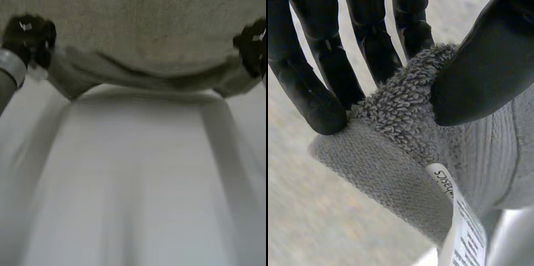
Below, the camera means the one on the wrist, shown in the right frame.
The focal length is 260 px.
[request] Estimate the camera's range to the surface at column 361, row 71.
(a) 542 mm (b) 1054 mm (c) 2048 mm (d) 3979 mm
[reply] a
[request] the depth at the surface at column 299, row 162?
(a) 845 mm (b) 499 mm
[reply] b
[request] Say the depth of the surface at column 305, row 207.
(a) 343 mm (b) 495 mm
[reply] b
